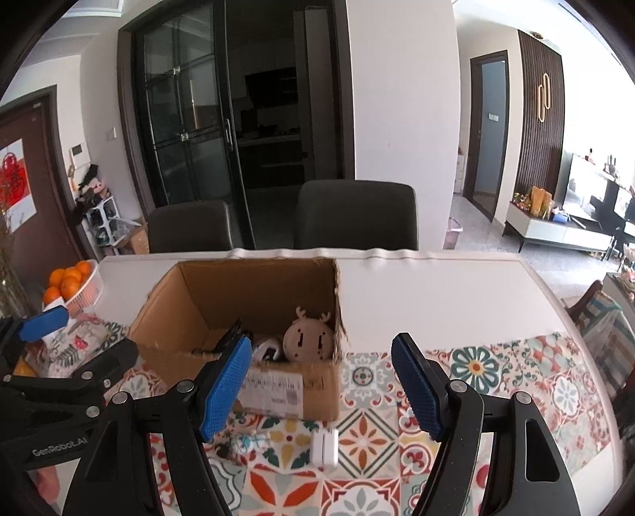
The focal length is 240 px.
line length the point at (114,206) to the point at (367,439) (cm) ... 223
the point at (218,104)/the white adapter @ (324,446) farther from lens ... point at (218,104)
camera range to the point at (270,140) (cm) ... 285
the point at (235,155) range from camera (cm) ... 133
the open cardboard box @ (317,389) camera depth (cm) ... 21
